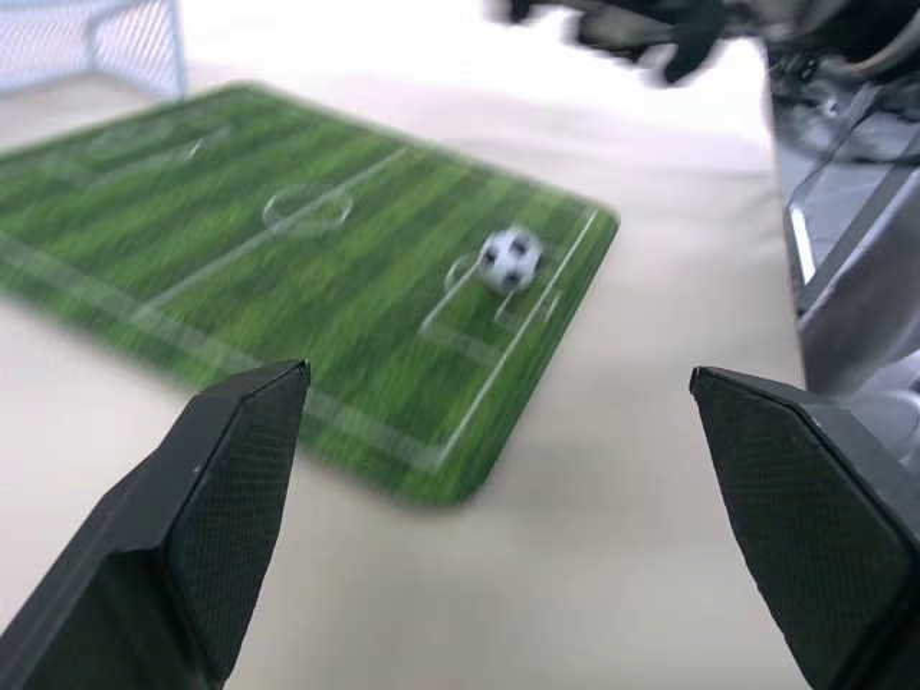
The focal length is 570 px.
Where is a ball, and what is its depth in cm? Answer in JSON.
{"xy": [509, 259], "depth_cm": 22.0}
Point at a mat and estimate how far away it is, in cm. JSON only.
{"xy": [216, 273], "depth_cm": 19.5}
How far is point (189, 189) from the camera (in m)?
0.235
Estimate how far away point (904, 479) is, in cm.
6.4
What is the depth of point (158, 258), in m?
0.197
